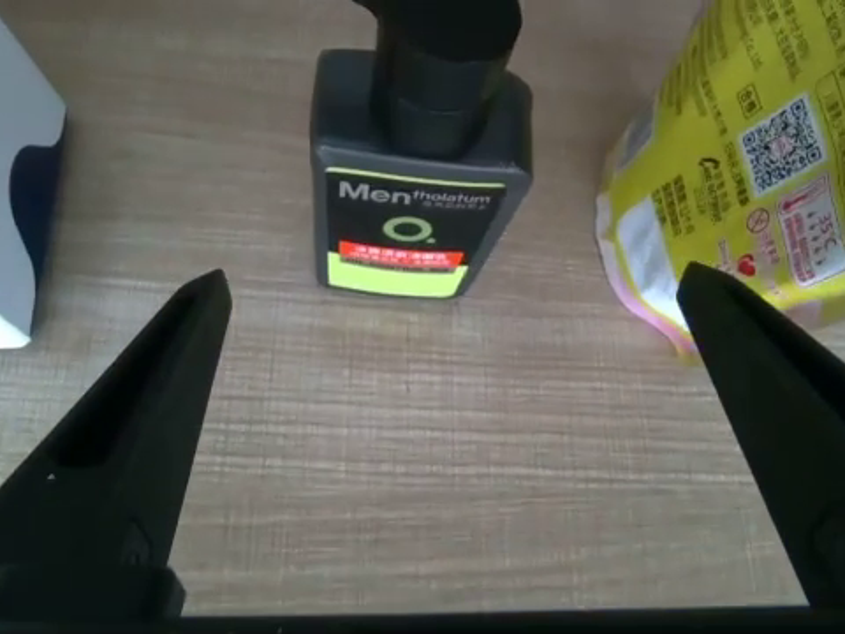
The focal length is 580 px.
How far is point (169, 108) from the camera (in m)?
0.260
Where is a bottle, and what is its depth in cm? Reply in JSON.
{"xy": [421, 164], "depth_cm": 15.2}
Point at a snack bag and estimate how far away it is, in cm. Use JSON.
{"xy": [789, 168], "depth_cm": 17.6}
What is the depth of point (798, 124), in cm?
17.3
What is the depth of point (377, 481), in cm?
22.3
